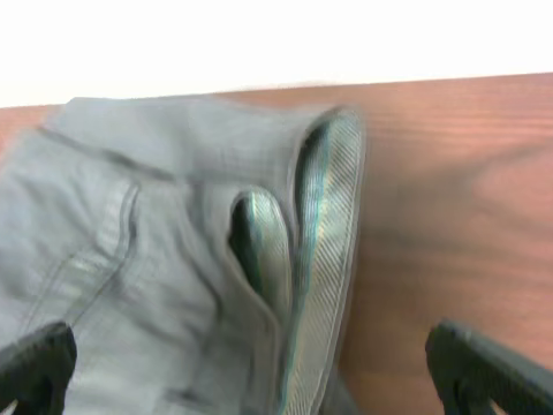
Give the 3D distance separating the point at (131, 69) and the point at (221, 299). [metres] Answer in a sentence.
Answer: Between the point at (131, 69) and the point at (221, 299), the distance is 0.233 m.
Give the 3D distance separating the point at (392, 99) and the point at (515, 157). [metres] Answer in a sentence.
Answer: Between the point at (392, 99) and the point at (515, 157), the distance is 0.088 m.
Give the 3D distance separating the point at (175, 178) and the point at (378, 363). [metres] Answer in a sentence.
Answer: Between the point at (175, 178) and the point at (378, 363), the distance is 0.148 m.
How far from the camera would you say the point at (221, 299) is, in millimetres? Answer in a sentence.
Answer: In camera coordinates, the point at (221, 299) has a depth of 190 mm.
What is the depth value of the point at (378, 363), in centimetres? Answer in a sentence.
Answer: Looking through the camera, the point at (378, 363) is about 19.2 cm away.
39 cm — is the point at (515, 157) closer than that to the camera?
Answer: yes
